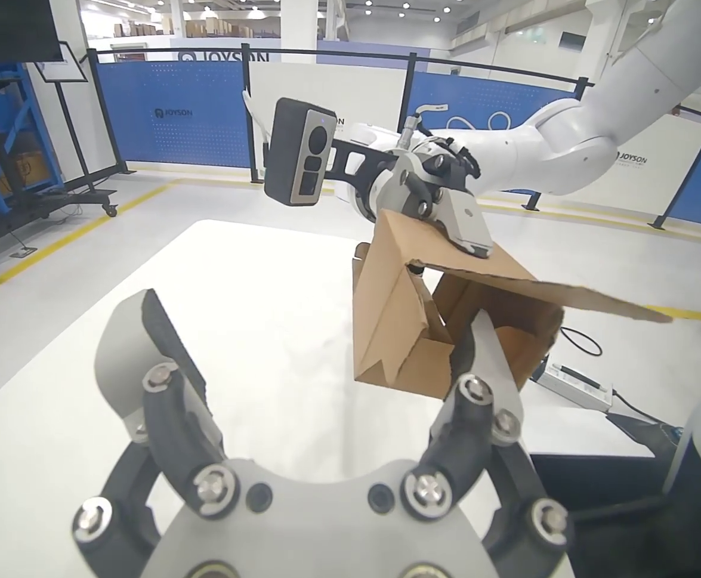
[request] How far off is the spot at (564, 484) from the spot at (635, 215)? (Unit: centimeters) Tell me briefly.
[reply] Looks like 392 centimeters.
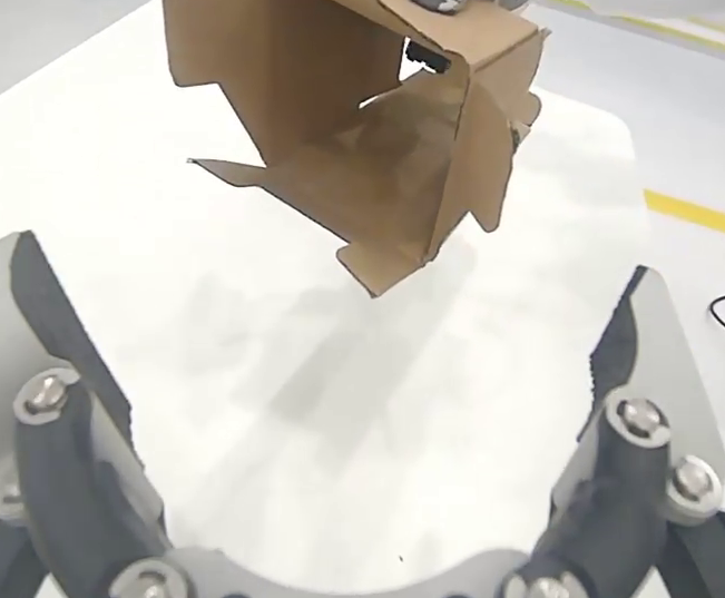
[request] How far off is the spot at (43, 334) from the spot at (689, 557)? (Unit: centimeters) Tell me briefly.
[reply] Looks like 10 centimeters.
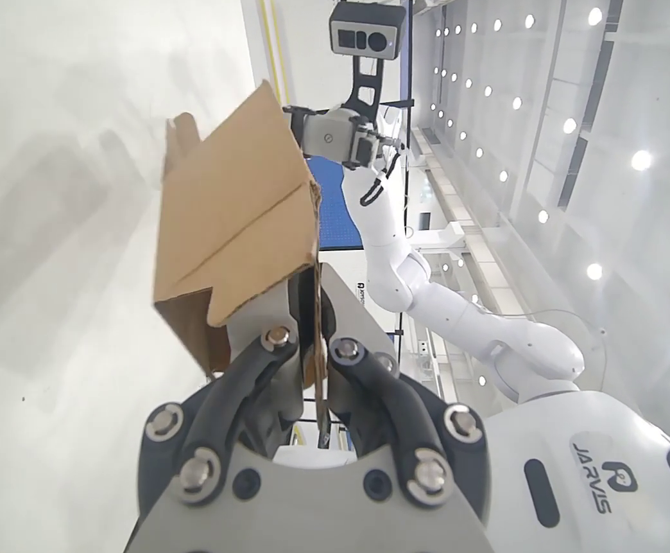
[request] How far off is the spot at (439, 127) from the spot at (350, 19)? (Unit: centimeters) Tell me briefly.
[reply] Looks like 792 centimeters.
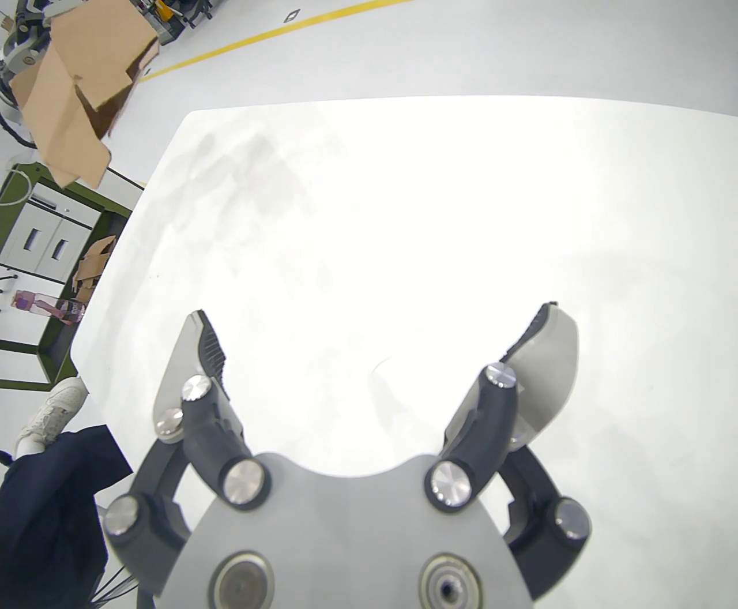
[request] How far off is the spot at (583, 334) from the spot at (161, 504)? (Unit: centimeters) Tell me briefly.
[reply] Looks like 25 centimeters.
